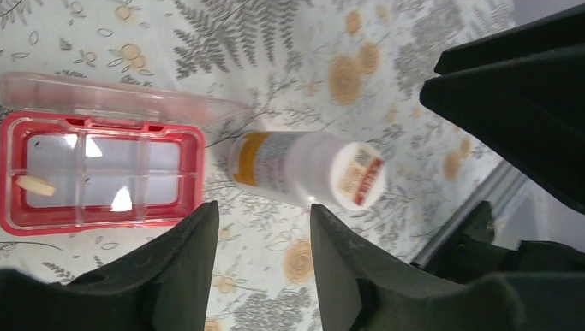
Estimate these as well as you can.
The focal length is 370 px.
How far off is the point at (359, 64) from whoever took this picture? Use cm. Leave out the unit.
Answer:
36.1
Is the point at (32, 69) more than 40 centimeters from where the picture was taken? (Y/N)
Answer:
N.
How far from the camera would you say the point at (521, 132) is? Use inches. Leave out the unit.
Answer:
6.1
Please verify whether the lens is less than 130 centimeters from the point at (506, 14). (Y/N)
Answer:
Y.
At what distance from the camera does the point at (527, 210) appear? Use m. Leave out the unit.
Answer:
0.652
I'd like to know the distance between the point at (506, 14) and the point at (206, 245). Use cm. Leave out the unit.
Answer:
59.9
